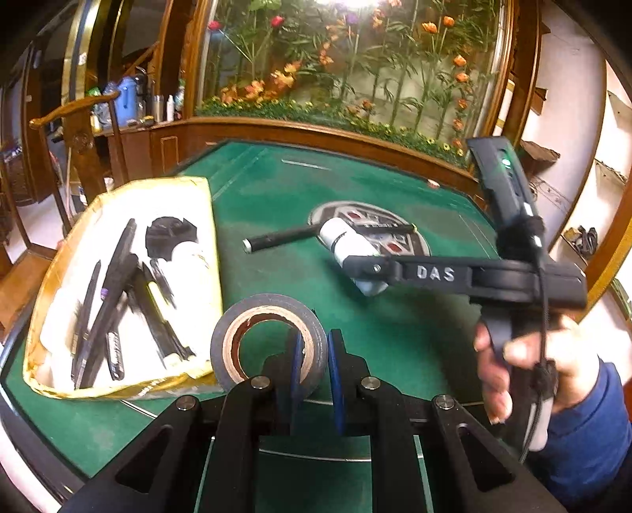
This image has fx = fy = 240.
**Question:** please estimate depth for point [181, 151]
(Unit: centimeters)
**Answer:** 121 cm.

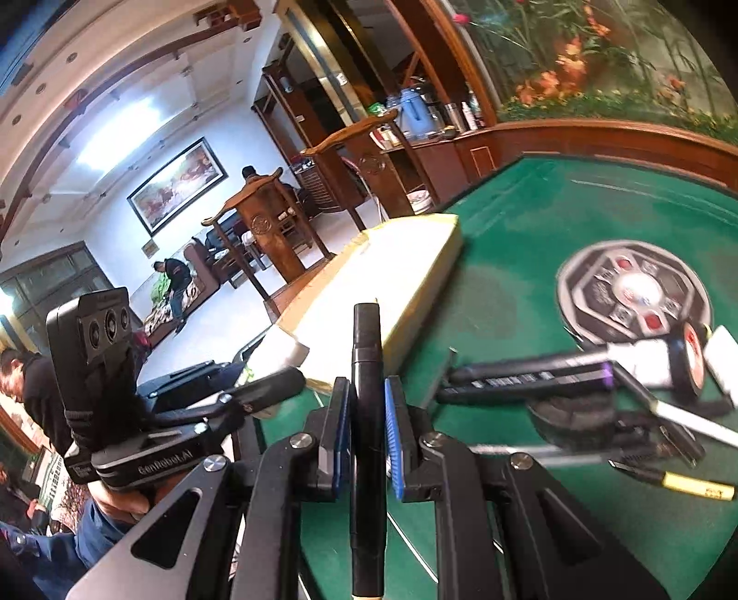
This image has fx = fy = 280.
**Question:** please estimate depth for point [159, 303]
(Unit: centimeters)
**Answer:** 381 cm.

